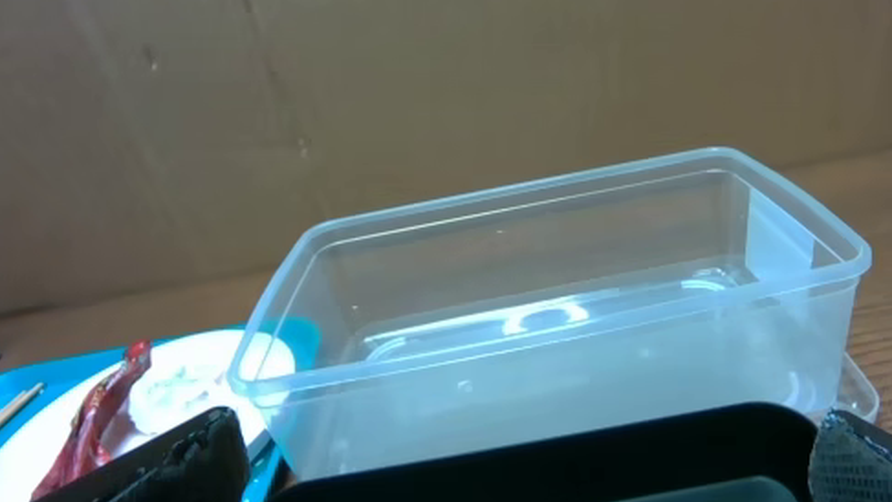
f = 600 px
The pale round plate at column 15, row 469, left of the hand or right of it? left
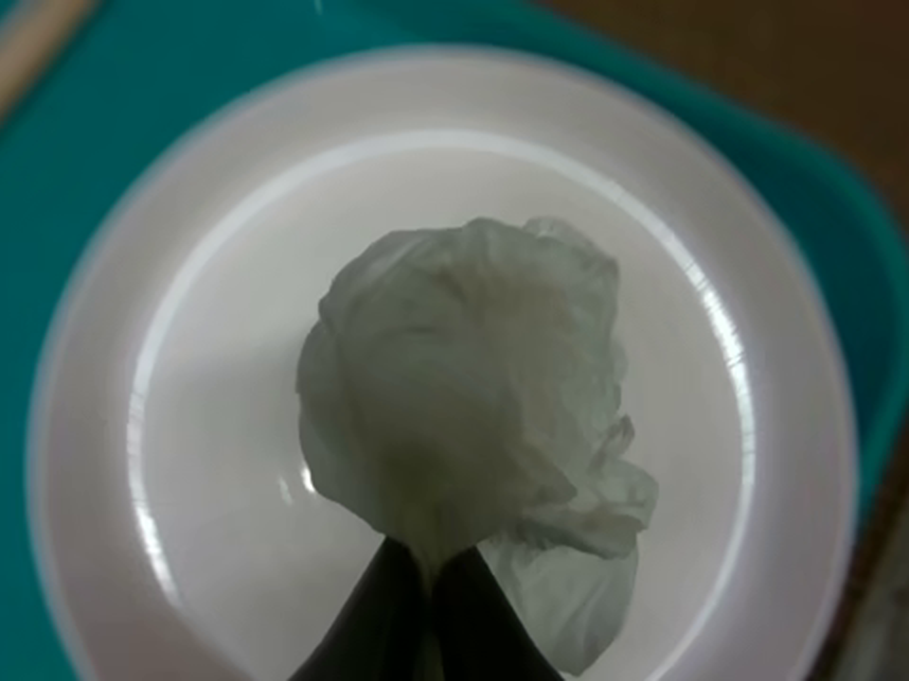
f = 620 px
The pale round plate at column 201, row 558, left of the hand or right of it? left
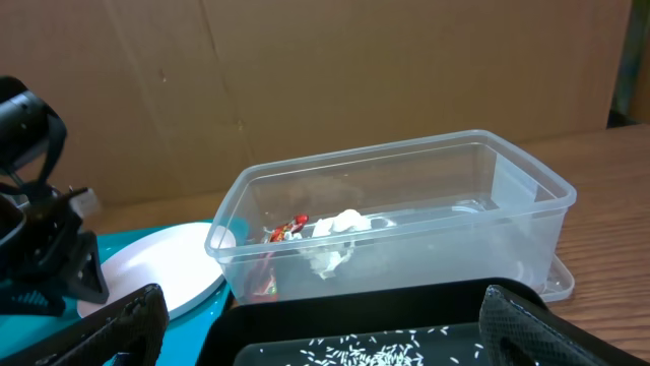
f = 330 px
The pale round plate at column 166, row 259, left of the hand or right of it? left
